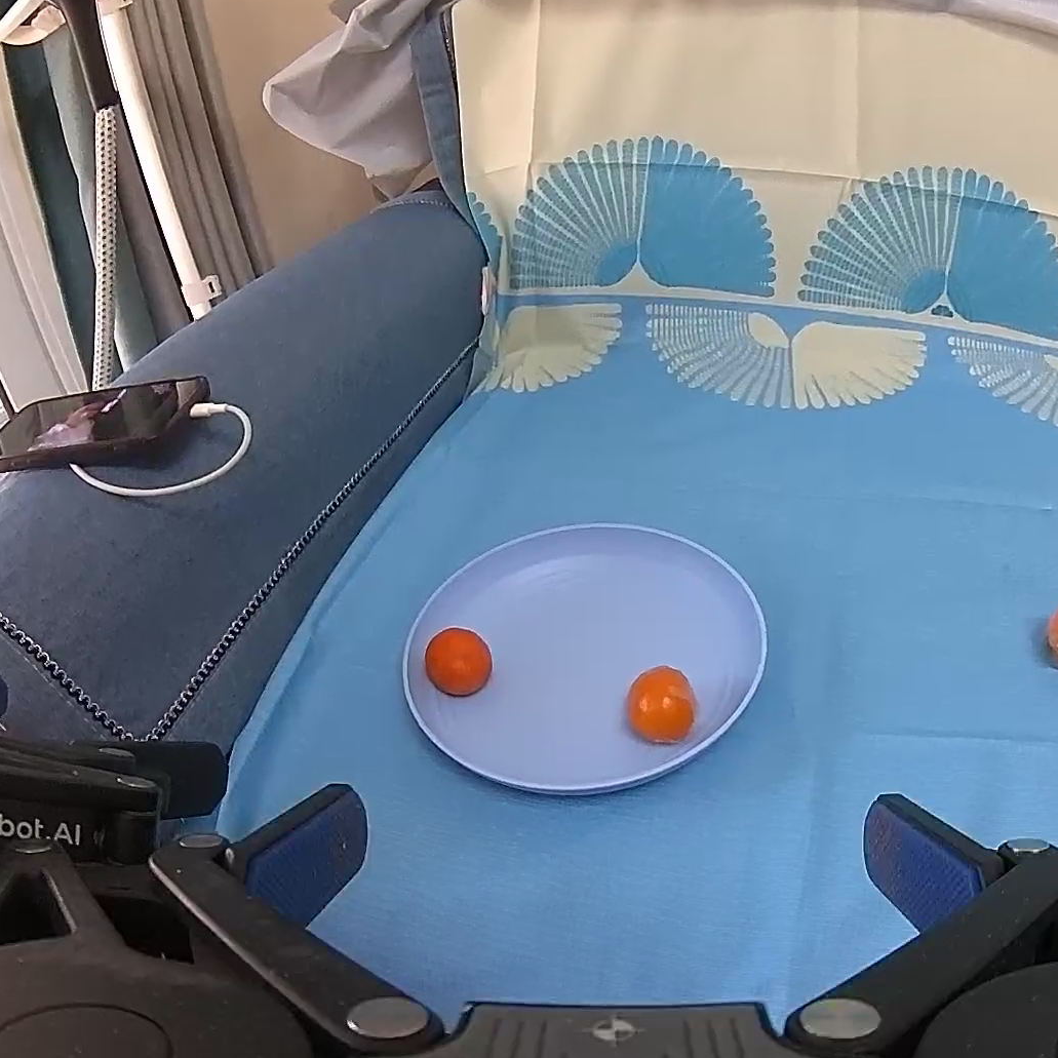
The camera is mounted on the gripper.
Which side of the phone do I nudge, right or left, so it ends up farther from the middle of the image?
right
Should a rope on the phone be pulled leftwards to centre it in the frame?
no
